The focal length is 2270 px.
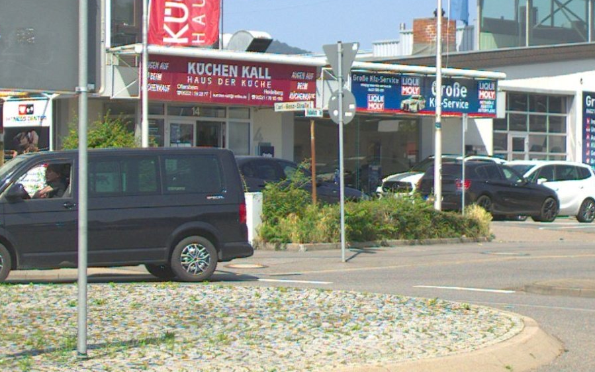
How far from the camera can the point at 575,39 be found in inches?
2679

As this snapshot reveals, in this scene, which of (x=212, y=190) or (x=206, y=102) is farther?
(x=206, y=102)

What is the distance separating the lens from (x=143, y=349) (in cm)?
1605

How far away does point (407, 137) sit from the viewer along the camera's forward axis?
220 feet

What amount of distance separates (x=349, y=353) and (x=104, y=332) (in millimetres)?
2951

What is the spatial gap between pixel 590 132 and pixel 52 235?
3905 cm

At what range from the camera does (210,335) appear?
17404 millimetres

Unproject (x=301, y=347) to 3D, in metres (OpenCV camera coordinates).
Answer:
(0.03, 1.15, 16.29)

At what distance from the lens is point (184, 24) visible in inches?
1689

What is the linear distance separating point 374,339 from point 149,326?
2.55 m

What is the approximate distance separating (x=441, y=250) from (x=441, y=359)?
2434 cm

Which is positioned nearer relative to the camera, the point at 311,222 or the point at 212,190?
the point at 212,190

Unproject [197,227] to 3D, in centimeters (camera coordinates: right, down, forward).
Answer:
(-144, 59, 3262)

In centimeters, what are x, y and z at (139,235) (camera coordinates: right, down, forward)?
(-225, 71, 3247)

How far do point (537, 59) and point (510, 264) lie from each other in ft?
100

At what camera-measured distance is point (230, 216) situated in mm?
32905

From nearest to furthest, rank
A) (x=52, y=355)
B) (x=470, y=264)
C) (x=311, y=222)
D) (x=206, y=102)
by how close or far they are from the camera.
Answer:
1. (x=52, y=355)
2. (x=470, y=264)
3. (x=311, y=222)
4. (x=206, y=102)

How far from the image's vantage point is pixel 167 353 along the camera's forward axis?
51.5 feet

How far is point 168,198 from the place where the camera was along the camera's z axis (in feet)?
107

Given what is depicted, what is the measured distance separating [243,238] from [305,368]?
18.6 meters

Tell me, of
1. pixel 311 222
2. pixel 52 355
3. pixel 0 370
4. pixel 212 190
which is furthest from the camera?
pixel 311 222

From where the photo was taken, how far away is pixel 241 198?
108 ft

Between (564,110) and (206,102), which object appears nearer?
(206,102)
